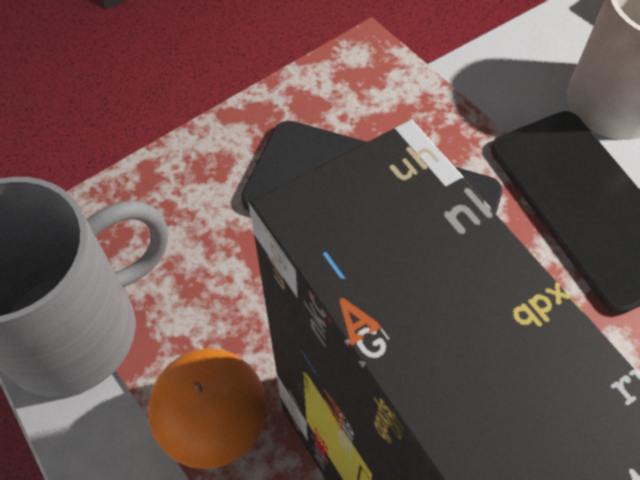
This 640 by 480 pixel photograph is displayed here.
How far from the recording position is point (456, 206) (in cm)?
21.7

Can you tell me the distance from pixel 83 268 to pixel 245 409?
104 mm

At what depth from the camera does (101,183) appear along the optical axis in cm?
47.9

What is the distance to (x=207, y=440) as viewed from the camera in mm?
344

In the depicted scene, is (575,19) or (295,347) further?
(575,19)

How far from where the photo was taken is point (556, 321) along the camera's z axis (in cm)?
19.7

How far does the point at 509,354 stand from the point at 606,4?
1.099 feet

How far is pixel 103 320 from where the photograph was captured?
0.373 metres

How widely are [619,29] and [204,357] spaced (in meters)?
0.315

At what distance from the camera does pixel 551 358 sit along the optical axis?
192 millimetres

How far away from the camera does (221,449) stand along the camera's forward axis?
0.348 meters

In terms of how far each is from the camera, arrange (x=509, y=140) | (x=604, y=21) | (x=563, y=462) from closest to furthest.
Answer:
(x=563, y=462), (x=604, y=21), (x=509, y=140)

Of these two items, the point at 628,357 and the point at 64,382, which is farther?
the point at 628,357

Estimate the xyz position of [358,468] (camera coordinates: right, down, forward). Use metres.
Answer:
(0.015, 0.087, 0.273)

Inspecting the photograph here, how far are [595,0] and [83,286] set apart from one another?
45.8cm

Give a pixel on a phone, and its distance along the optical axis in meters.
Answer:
(579, 202), 0.460 meters

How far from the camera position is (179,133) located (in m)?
0.500

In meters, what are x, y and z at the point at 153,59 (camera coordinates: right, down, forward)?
(-0.322, -0.349, 1.379)
